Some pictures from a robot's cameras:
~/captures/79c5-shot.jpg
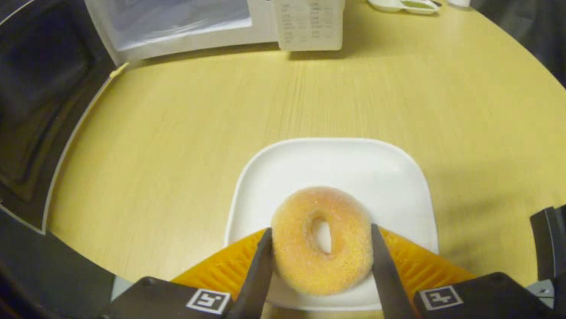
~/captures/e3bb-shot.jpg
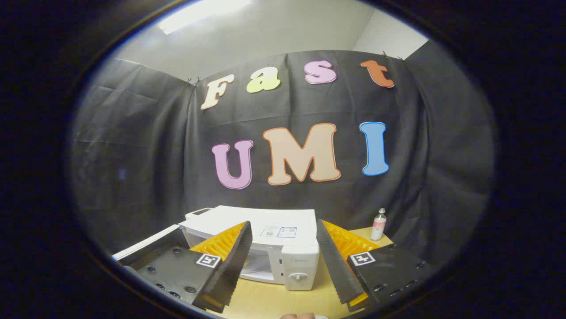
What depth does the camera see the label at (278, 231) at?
About 0.332m
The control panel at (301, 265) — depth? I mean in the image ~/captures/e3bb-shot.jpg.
About 0.228m
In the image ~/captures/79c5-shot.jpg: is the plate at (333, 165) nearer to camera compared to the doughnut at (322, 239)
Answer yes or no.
No
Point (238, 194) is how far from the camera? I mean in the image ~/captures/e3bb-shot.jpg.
About 0.767m
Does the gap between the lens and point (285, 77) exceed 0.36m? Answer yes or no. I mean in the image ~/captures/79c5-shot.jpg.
No
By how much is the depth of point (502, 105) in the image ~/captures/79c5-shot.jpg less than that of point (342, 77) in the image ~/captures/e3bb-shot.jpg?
0.445m
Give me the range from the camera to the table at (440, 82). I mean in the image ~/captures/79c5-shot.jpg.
About 0.227m
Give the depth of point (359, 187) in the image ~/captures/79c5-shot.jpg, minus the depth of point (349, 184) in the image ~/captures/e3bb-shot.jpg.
-0.469m
